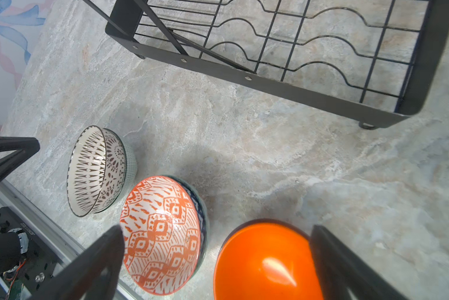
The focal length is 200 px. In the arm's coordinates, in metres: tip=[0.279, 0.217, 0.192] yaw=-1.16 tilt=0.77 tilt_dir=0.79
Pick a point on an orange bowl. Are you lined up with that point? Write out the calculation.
Orange bowl: pixel (264, 267)
Going straight down, the gripper lands at: (260, 196)
Gap right in the image ≈ 0.005 m
Gap up in the image ≈ -0.063 m
Image right, in the arm's axes = (cos(yaw), sin(yaw)) = (cos(-1.16), sin(-1.16)) = (0.399, -0.917)
Image up, in the arm's axes = (-sin(yaw), cos(yaw)) = (0.917, 0.399)
Move = gap right × image right + gap up × image up = 0.005 × (0.399, -0.917) + (-0.063) × (0.917, 0.399) = (-0.056, -0.030) m
Goal = tip + move = (0.279, 0.217) + (-0.056, -0.030) = (0.223, 0.187) m
Length of the move = √((-0.056)² + (-0.030)²) = 0.064 m
Lined up (within 0.02 m)? 0.064 ≥ 0.02, so no
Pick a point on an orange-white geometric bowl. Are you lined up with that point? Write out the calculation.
Orange-white geometric bowl: pixel (159, 222)
Going straight down, the gripper lands at: (260, 196)
Gap right in the image ≈ -0.138 m
Gap up in the image ≈ -0.034 m
Image right, in the arm's axes = (cos(yaw), sin(yaw)) = (cos(-1.16), sin(-1.16)) = (0.399, -0.917)
Image up, in the arm's axes = (-sin(yaw), cos(yaw)) = (0.917, 0.399)
Move = gap right × image right + gap up × image up = -0.138 × (0.399, -0.917) + (-0.034) × (0.917, 0.399) = (-0.086, 0.113) m
Goal = tip + move = (0.279, 0.217) + (-0.086, 0.113) = (0.193, 0.330) m
Length of the move = √((-0.086)² + 0.113²) = 0.142 m
Lined up (within 0.02 m)? 0.142 ≥ 0.02, so no
